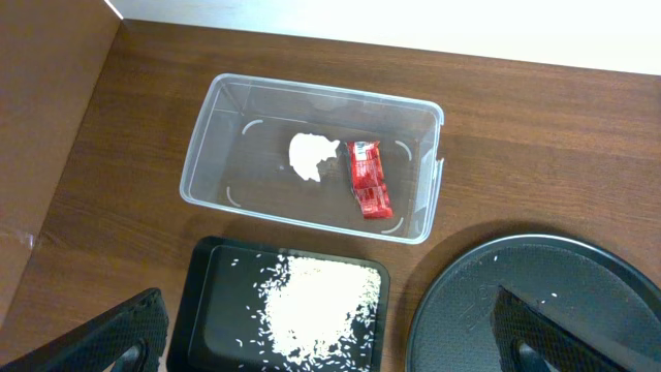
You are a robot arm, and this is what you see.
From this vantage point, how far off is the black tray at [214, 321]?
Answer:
0.470 metres.
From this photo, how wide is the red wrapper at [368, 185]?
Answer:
0.048 metres.
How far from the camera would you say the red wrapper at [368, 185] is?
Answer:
0.498 metres.
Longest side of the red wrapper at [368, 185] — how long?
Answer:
0.116 metres.
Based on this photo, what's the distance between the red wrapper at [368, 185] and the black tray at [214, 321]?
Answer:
0.293 metres.
